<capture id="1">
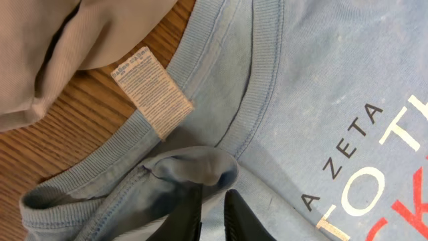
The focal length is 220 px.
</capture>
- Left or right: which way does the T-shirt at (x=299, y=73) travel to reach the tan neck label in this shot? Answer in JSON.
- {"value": "left"}
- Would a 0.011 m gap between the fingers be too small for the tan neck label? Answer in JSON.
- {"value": true}
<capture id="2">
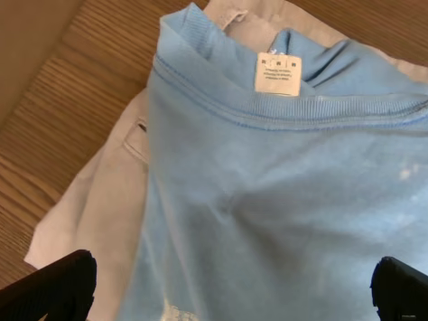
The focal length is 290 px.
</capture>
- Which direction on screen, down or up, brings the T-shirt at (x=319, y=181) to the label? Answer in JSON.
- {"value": "up"}
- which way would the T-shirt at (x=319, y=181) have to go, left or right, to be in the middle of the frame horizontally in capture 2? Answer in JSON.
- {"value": "left"}
